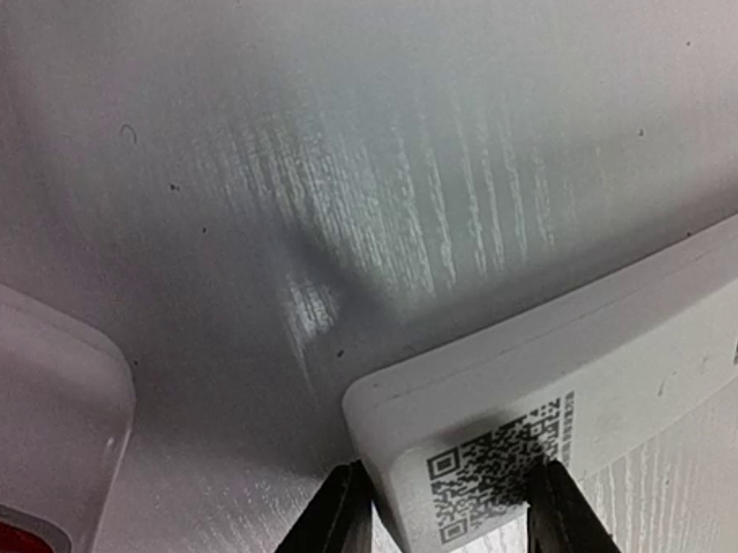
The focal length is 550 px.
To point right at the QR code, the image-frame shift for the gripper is up.
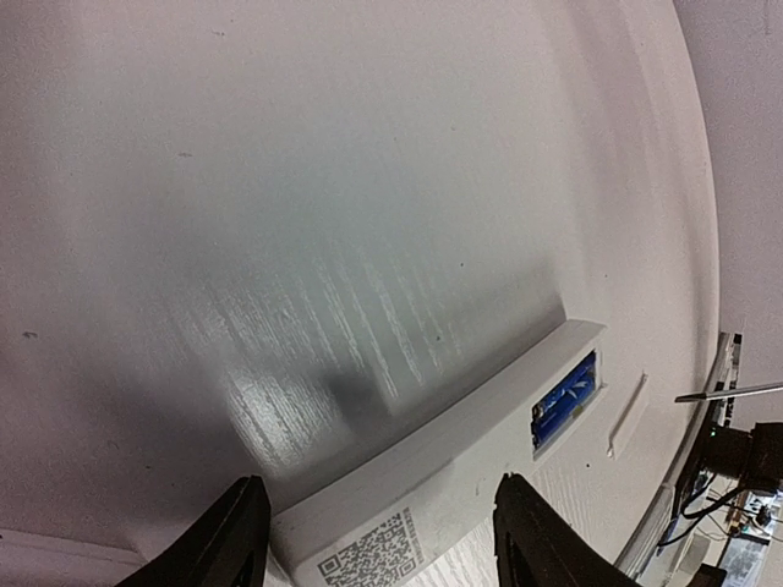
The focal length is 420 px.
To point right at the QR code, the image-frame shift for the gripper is down.
